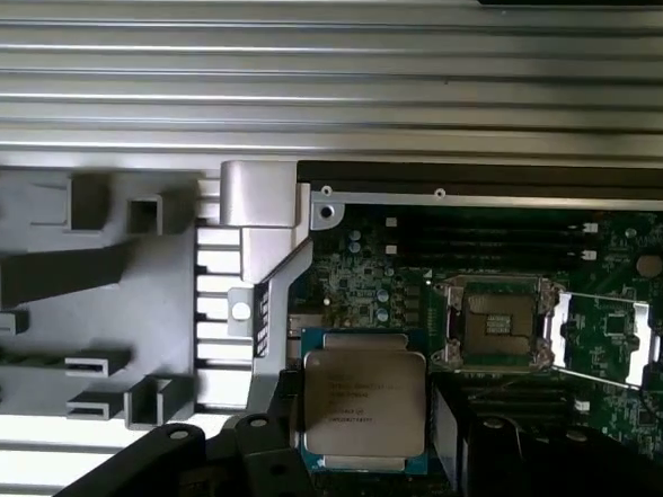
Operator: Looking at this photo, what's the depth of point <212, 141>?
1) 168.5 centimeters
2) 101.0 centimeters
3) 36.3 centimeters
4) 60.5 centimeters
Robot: 3
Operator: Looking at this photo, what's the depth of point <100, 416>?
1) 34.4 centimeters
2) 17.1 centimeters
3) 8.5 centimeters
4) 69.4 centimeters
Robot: 1
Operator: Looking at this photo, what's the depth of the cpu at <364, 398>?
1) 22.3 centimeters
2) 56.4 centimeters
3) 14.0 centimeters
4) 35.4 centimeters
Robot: 3
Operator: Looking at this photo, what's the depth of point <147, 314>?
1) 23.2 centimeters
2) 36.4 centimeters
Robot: 2
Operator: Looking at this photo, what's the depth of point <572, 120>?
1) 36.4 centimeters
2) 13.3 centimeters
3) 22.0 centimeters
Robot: 1
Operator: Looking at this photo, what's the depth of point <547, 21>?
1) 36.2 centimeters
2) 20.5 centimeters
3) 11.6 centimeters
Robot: 1
